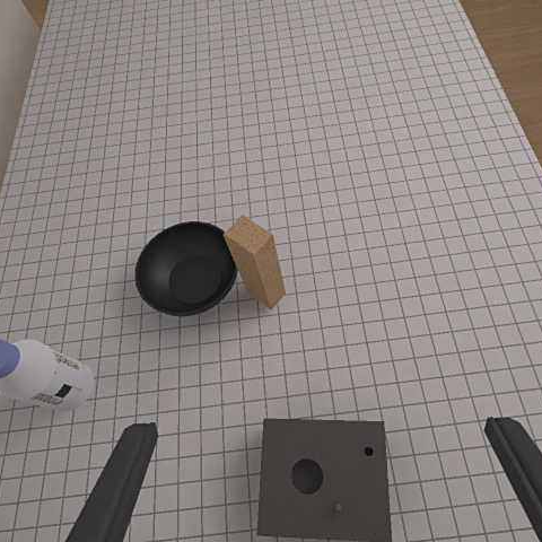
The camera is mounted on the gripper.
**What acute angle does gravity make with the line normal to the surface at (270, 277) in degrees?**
90

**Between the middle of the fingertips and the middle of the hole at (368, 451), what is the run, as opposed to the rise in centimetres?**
3.9

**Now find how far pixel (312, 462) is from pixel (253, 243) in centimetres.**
19.8

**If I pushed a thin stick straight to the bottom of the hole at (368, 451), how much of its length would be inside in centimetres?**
1.2

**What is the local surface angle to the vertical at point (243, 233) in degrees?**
90

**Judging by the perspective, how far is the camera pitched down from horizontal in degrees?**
62

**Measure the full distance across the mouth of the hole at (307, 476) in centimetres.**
2.7

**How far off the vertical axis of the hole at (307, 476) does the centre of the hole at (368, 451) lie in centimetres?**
5.6

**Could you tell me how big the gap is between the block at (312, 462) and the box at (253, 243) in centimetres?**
11.9

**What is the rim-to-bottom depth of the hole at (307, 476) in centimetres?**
1.3

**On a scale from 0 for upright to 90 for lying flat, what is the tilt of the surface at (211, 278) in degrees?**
90

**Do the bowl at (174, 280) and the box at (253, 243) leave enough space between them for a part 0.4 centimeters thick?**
Yes

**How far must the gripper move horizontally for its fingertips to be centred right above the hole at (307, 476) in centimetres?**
1.7

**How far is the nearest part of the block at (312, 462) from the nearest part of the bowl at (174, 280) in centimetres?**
12.6

